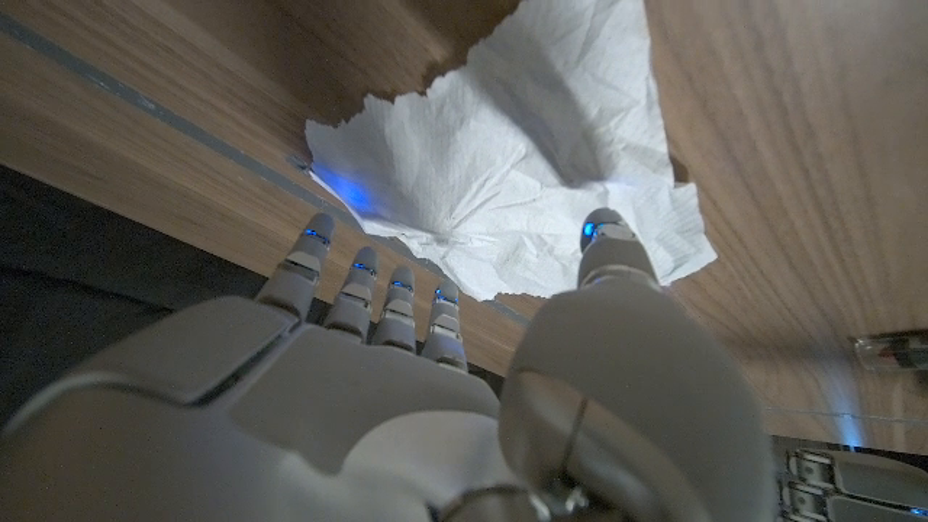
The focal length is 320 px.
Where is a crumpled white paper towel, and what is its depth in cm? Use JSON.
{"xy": [500, 151], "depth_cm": 15.4}
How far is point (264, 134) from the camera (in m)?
0.183
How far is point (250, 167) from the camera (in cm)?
21.5
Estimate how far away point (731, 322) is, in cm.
25.0
